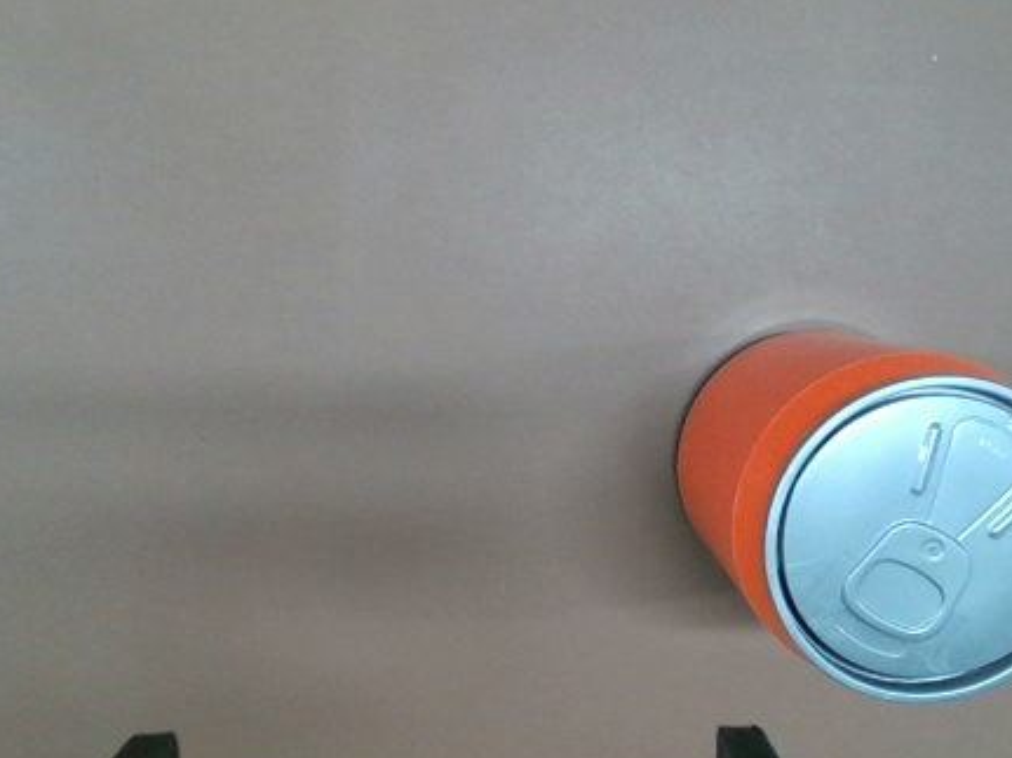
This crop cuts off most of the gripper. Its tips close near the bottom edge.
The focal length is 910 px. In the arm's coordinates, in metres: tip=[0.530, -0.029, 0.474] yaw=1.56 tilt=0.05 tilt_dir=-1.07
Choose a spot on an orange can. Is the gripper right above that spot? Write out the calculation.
Orange can: pixel (884, 526)
Spot straight below the gripper: (517, 402)
Offset right in the picture ≈ 0.185 m
Offset up in the picture ≈ -0.038 m
Picture right, in the arm's axes = (cos(yaw), sin(yaw)) = (cos(1.56), sin(1.56)) = (0.011, 1.000)
Picture up, in the arm's axes = (-sin(yaw), cos(yaw)) = (-1.000, 0.011)
Move = offset right × picture right + offset up × picture up = 0.185 × (0.011, 1.000) + (-0.038) × (-1.000, 0.011) = (0.040, 0.185) m
Target = tip + move = (0.530, -0.029) + (0.040, 0.185) = (0.570, 0.156) m
Length of the move = √(0.040² + 0.185²) = 0.189 m
Lined up (within 0.02 m)? 0.189 ≥ 0.02, so no
